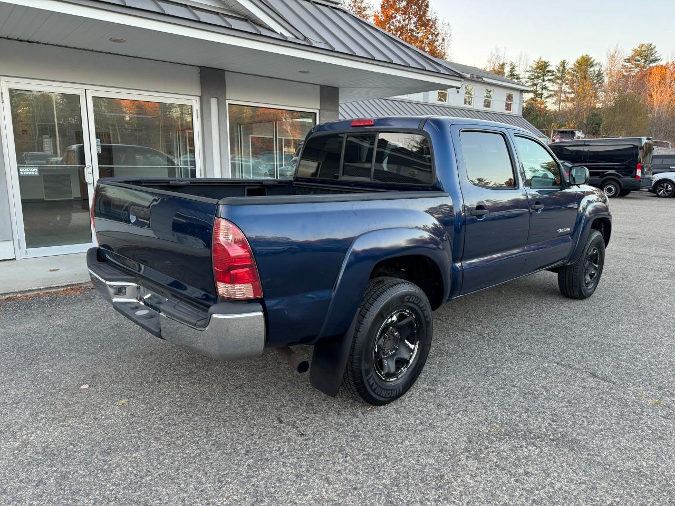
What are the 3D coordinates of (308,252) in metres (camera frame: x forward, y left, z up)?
(2.52, 0.15, 0.00)

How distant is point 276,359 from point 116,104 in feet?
18.8

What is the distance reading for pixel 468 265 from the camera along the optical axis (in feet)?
12.0

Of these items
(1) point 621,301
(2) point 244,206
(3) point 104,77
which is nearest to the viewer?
(2) point 244,206

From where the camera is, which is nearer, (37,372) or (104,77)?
(37,372)

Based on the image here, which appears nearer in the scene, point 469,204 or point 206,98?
point 469,204

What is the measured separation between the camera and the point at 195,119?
828 cm

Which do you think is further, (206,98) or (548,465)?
(206,98)

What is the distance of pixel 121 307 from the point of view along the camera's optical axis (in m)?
3.03

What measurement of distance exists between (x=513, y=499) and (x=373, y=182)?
250 centimetres

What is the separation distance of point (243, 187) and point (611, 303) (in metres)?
4.32

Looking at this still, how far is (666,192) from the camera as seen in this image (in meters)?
19.0

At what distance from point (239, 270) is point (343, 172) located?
208 centimetres

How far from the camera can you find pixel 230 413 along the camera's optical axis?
118 inches

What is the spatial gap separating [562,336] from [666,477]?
199 centimetres

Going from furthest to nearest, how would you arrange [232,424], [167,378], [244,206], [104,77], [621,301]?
[104,77] → [621,301] → [167,378] → [232,424] → [244,206]

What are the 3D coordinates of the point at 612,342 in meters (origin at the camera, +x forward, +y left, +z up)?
(4.20, -2.47, -0.81)

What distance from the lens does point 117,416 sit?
9.66 feet

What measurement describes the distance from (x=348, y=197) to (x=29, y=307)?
161 inches

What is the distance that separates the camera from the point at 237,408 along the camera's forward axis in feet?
10.0

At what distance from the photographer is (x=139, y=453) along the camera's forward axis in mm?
2574

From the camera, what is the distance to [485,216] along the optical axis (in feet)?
12.2

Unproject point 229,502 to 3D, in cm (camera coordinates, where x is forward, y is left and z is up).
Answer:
(223, 52, -119)
